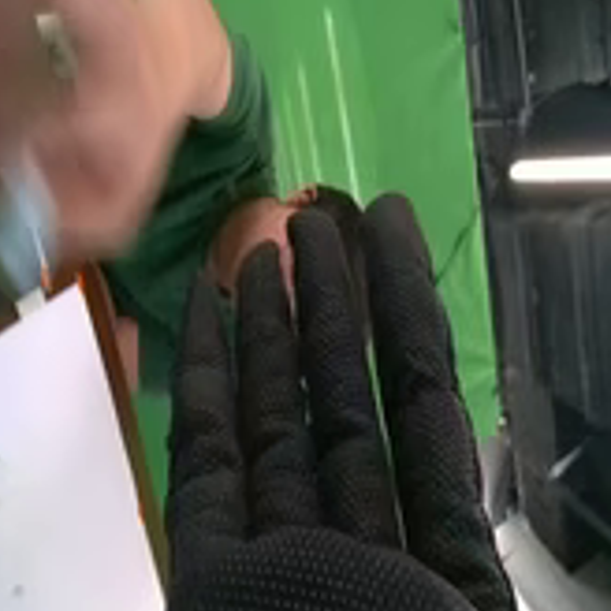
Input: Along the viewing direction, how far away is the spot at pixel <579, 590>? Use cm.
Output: 266.1 cm
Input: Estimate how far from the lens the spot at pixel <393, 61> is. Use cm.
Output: 127.0 cm
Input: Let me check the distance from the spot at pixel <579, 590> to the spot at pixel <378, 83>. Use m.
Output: 2.561 m
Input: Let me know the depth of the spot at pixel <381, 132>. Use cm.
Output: 129.7 cm
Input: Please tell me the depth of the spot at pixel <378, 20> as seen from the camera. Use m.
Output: 1.248 m
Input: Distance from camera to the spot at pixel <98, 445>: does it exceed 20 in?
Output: nope
